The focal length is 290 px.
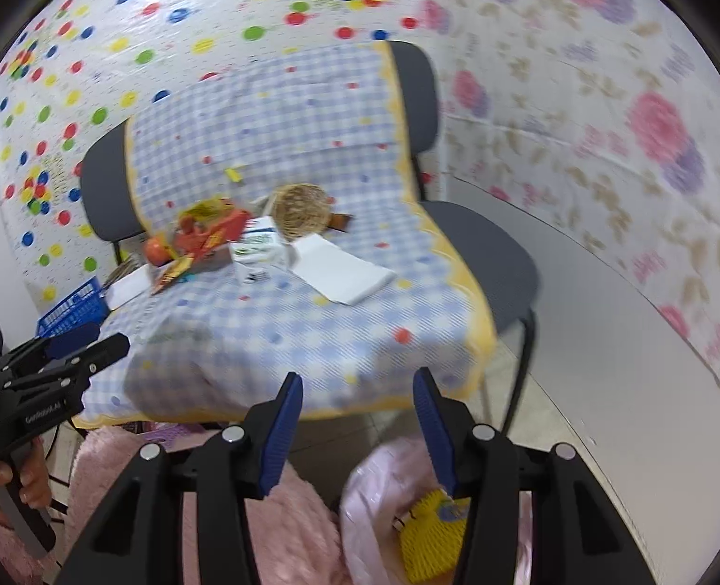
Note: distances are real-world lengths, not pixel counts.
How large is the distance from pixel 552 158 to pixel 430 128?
249 mm

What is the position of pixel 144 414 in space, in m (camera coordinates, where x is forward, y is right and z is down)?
(0.251, -0.258, 0.142)

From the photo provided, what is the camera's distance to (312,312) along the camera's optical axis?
293 mm

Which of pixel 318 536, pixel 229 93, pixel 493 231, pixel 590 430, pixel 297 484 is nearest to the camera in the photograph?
pixel 318 536

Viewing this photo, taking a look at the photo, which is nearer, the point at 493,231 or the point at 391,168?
the point at 493,231

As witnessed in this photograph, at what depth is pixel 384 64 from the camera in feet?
1.39

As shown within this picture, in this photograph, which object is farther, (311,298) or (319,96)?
(319,96)

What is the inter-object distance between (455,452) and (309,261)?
0.34m

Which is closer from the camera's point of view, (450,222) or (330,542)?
(330,542)

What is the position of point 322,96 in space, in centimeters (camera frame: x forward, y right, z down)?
(44.4, -6.7, -36.5)

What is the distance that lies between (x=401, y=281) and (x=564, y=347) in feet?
1.63

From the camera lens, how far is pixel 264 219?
1.311ft

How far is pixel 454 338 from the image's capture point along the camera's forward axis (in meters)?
0.26

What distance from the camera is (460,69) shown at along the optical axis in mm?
544

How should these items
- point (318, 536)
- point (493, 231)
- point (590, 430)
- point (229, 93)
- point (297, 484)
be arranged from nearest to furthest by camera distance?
point (318, 536) → point (297, 484) → point (493, 231) → point (229, 93) → point (590, 430)

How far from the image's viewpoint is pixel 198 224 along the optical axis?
18.51 inches

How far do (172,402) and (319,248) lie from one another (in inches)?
11.11

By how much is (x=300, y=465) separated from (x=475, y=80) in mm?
1016

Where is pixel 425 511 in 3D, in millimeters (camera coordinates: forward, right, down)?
(370, 111, 359)

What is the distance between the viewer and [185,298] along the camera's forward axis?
33.2cm

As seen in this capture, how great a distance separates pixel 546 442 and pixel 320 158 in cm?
80.2

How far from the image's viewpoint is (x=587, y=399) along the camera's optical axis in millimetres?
470

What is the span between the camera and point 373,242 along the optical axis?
1.334 feet
